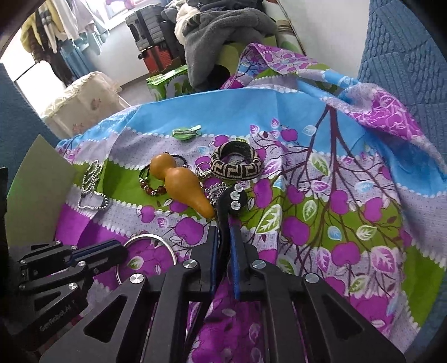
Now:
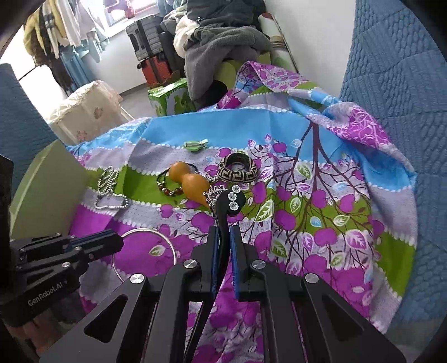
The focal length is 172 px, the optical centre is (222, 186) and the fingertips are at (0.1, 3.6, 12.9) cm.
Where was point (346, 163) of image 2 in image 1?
[370, 157]
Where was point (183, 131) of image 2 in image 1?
[174, 118]
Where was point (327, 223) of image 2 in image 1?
[349, 235]
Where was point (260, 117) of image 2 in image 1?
[265, 98]
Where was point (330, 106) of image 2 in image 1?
[348, 88]
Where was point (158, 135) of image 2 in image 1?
[146, 123]
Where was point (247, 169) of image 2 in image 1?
[247, 162]
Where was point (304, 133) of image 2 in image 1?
[319, 118]
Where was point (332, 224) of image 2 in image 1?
[355, 238]
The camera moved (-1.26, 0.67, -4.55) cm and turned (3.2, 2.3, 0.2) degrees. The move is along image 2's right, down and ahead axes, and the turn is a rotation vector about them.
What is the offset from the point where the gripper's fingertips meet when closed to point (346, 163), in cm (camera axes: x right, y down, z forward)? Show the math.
In image 1: (370, 157)
Lens distortion: too large to triangulate
Depth: about 18.2 cm
Right of the camera: about 16.4 cm
Down from the camera: about -3.1 cm
Offset = (right, down, depth) - fingertips = (16.4, -3.1, 18.2) - (0.1, 3.6, 12.9) = (16.3, -6.7, 5.3) cm
Between the fingers? no
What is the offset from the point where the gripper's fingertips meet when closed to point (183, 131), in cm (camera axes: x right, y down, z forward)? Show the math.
In image 1: (174, 118)
Lens distortion: too large to triangulate
Depth: about 26.8 cm
Right of the camera: about -6.3 cm
Down from the camera: about -9.0 cm
Offset = (right, down, depth) - fingertips = (-6.3, -9.0, 26.8) - (0.1, 3.6, 12.9) = (-6.4, -12.6, 13.9) cm
Between the fingers? no
